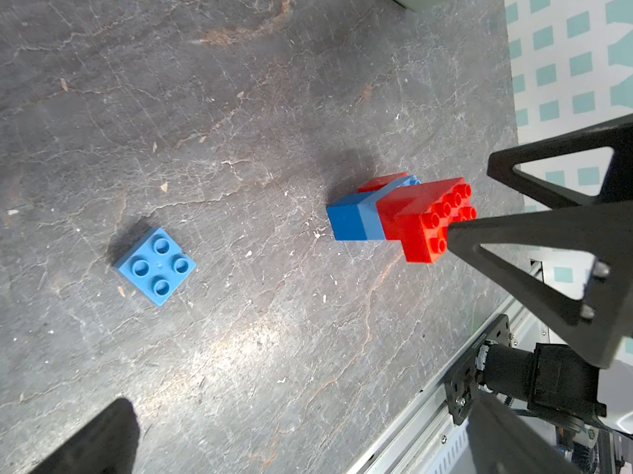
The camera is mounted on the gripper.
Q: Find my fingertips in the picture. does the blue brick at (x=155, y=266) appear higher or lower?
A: higher
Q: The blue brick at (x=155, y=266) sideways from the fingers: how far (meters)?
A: 0.083 m left
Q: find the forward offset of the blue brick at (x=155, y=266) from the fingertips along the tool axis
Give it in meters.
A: ~0.101 m
